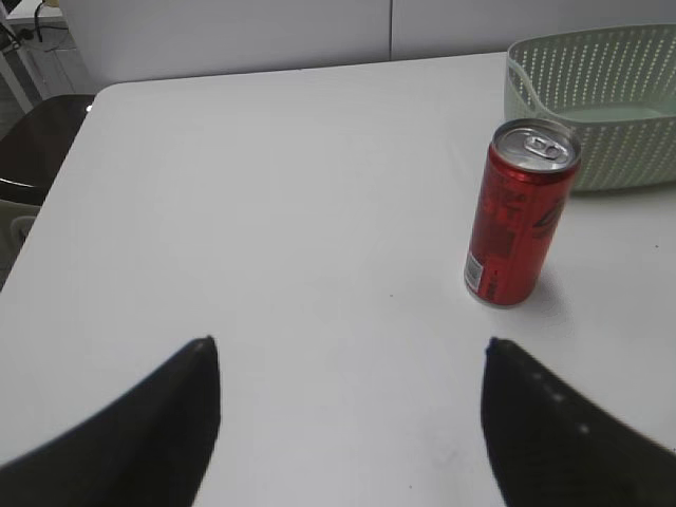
Prompt: What's the range from the camera to the spot at pixel x=600, y=147? Answer in a sentence.
Response: The spot at pixel x=600, y=147 lies at roughly 44.1 centimeters from the camera.

Prompt: How far away from the viewer does the dark chair at x=37, y=144 sit? Answer in a sentence.
Response: The camera is separated from the dark chair at x=37, y=144 by 102.9 centimeters.

Prompt: need distance the spot at pixel x=229, y=338 to the dark chair at x=37, y=144
Answer in a sentence.
Response: The distance from the spot at pixel x=229, y=338 to the dark chair at x=37, y=144 is 86.0 centimeters.

Prompt: Could you work out the distance between the spot at pixel x=492, y=67 and the spot at pixel x=383, y=32? Answer in a sentence.
Response: The distance separating the spot at pixel x=492, y=67 and the spot at pixel x=383, y=32 is roughly 14.7 centimeters.

Prompt: Can you tell if the spot at pixel x=229, y=338 is closer to the camera than the spot at pixel x=332, y=485? Answer yes or no.
Response: no

Prompt: Give me the range from the camera to the spot at pixel x=36, y=333. Use a full sentence.
Response: The distance between the camera and the spot at pixel x=36, y=333 comes out to 39.6 centimeters.

Prompt: For this image, determine the depth of the spot at pixel x=574, y=426. Answer in a sentence.
Response: The distance from the camera to the spot at pixel x=574, y=426 is 8.1 centimeters.

Prompt: Determine the distance from the spot at pixel x=36, y=333 to the spot at pixel x=332, y=485. Answer in a sentence.
Response: The straight-line distance between the spot at pixel x=36, y=333 and the spot at pixel x=332, y=485 is 25.1 centimeters.

